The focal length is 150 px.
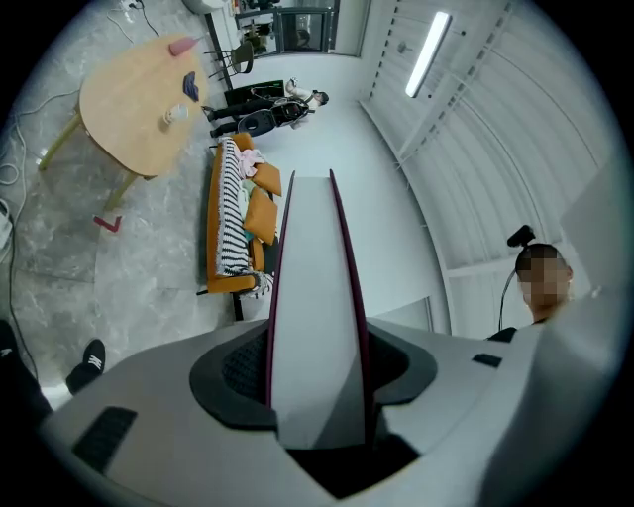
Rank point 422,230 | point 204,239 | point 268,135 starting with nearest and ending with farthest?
1. point 204,239
2. point 422,230
3. point 268,135

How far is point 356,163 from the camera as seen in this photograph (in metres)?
2.086

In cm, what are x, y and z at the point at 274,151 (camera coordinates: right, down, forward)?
(-62.7, -159.4, 210.1)

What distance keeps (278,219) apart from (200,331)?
1423mm

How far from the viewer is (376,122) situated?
2206 mm

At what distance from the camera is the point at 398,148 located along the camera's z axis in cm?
203.1

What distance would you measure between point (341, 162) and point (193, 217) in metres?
2.052

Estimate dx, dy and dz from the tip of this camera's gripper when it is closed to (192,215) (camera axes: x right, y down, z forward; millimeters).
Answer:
(-1081, -367, 989)

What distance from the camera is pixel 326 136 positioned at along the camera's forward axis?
87.68 inches

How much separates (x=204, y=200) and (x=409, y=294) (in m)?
2.577

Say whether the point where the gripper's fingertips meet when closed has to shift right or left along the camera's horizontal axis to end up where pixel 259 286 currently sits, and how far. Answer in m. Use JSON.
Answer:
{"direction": "left", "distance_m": 0.415}

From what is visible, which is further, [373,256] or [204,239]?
[373,256]

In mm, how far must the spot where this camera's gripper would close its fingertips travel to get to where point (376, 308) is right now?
1788

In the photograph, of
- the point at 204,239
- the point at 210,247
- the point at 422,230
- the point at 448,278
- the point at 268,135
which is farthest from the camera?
the point at 268,135

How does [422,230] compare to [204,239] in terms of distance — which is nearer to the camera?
[204,239]

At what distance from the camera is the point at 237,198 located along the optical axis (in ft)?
4.219

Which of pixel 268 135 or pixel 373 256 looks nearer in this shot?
pixel 373 256

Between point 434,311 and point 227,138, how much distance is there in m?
3.337

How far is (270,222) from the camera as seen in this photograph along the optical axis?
156.1 centimetres

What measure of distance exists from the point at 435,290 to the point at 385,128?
285.7 cm

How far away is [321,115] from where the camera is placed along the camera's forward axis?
2391 millimetres

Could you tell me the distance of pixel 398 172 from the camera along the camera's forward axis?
2.091 m

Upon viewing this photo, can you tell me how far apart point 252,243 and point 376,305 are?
5.068 ft

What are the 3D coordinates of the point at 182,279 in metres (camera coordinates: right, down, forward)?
(-0.966, 0.213, 0.888)

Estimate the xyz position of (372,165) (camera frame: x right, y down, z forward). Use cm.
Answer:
(92.2, -133.9, 209.4)

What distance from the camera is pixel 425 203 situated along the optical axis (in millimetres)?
1817

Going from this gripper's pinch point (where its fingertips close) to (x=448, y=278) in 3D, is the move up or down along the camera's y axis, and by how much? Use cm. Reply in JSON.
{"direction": "down", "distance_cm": 30.5}
